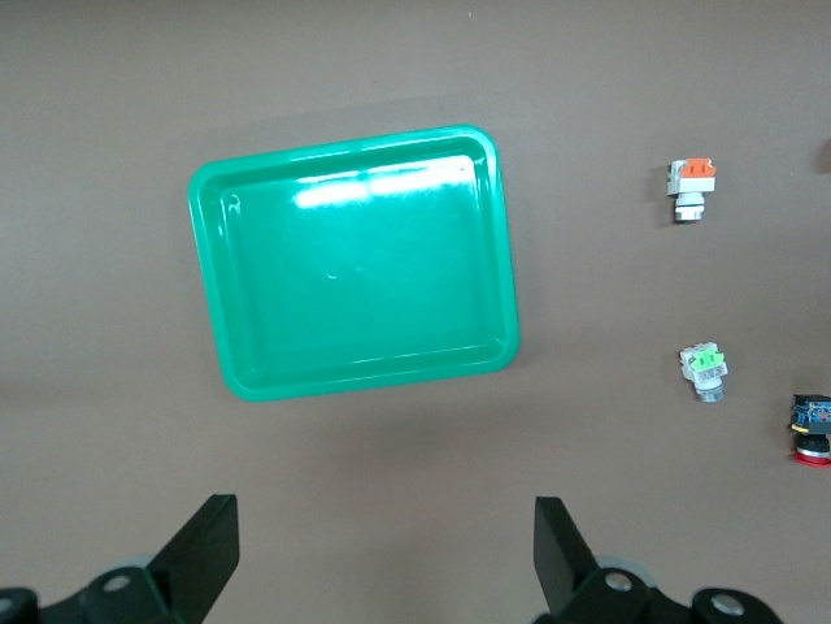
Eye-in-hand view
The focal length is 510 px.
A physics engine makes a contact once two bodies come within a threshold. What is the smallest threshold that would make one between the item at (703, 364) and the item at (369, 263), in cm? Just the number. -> 19
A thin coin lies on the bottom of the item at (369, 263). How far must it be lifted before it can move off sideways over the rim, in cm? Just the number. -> 3
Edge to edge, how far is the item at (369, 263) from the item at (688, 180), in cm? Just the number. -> 18
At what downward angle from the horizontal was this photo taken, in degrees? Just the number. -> 82
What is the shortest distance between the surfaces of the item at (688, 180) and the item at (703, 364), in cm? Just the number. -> 14
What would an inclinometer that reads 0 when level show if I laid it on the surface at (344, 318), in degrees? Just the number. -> 0
